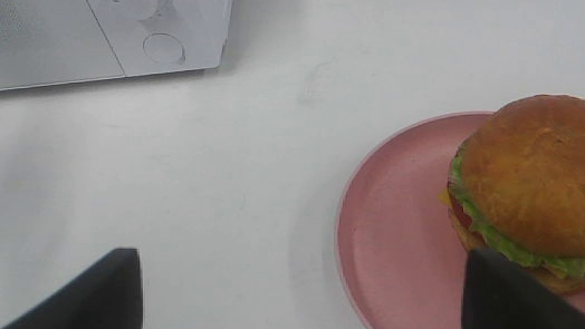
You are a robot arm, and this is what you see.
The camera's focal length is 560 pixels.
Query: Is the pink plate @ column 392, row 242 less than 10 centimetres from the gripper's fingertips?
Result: no
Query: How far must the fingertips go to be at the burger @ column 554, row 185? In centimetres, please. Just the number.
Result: 22.7
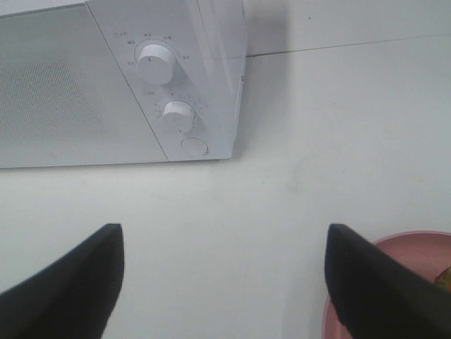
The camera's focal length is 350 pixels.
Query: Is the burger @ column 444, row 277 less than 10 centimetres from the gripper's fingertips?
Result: no
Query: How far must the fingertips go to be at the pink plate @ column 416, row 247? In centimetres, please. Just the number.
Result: 31.2
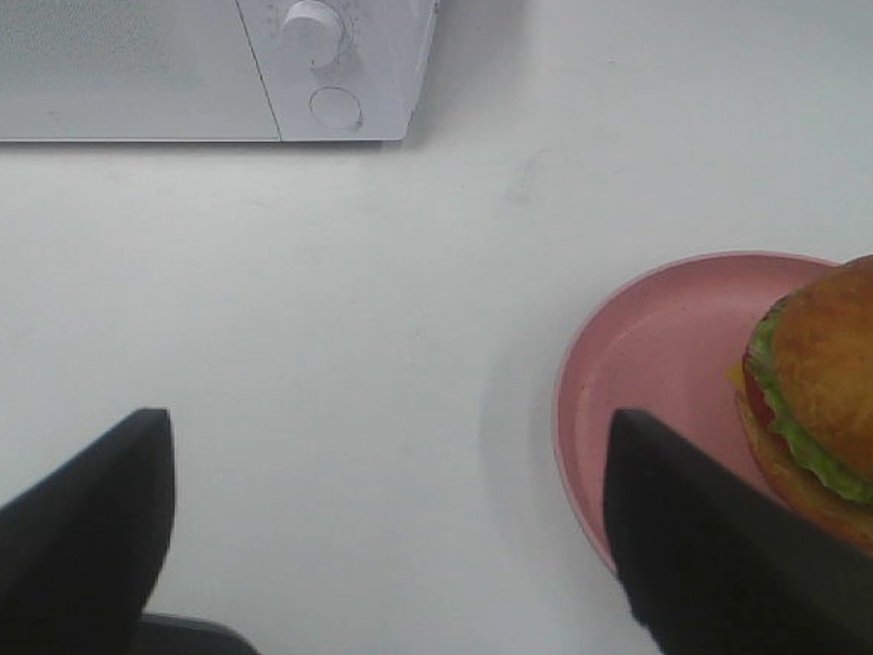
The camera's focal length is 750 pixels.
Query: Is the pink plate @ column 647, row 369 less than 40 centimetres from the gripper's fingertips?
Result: yes
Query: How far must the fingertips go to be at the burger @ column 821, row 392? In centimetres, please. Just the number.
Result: 24.2
